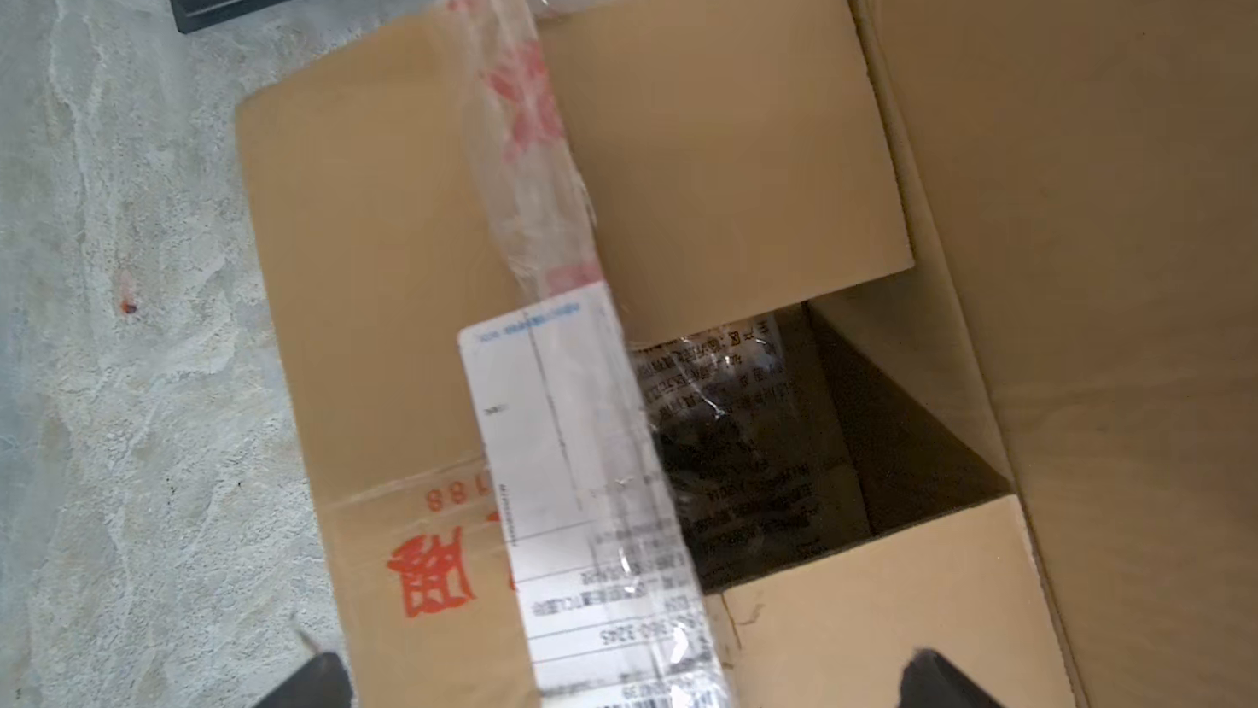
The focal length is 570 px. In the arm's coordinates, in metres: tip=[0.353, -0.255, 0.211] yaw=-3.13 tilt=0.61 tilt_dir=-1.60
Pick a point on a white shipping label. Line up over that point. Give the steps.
White shipping label: pixel (637, 706)
Going straight down, the gripper lands at: (605, 523)
Offset right in the image ≈ 0.008 m
Offset up in the image ≈ -0.027 m
Image right, in the arm's axes = (cos(yaw), sin(yaw)) = (cos(-3.13), sin(-3.13)) = (-1.000, -0.012)
Image up, in the arm's axes = (-sin(yaw), cos(yaw)) = (0.012, -1.000)
Move = offset right · image right + offset up · image up = 0.008 · (-1.000, -0.012) + (-0.027) · (0.012, -1.000) = (-0.008, 0.027) m
Goal = tip + move = (0.353, -0.255) + (-0.008, 0.027) = (0.345, -0.228) m
Distance to move = √((-0.008)² + 0.027²) = 0.028 m
Lined up to begin with (within 0.02 m)? 0.028 ≥ 0.02, so no
